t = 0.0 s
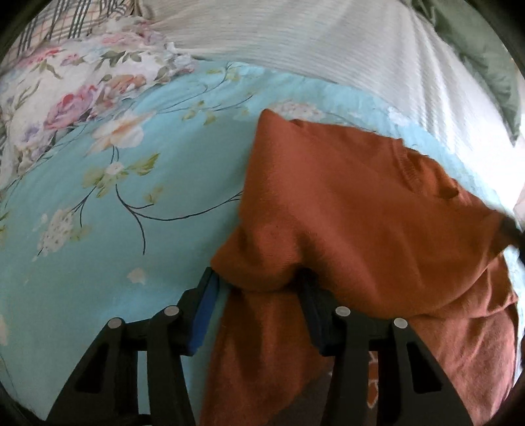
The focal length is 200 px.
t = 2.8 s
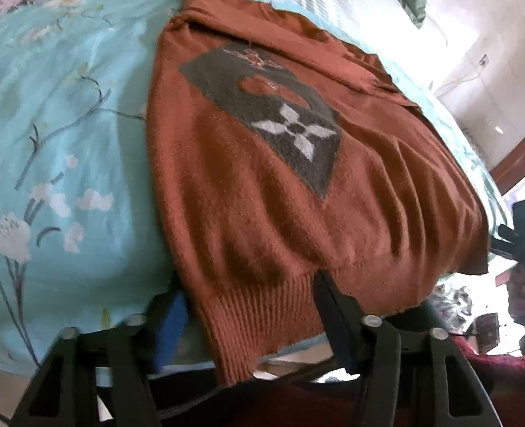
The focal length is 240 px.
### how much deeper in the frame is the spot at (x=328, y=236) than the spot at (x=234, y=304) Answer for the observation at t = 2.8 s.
2.9 centimeters

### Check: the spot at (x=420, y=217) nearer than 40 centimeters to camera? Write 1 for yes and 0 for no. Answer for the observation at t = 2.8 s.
1

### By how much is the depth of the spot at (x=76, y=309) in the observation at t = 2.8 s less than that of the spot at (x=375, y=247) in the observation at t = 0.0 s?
5.7 centimeters

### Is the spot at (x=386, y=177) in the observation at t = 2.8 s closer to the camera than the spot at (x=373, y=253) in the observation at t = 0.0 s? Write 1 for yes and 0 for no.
0

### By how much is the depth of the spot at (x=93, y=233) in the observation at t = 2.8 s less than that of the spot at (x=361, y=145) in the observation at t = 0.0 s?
12.5 centimeters

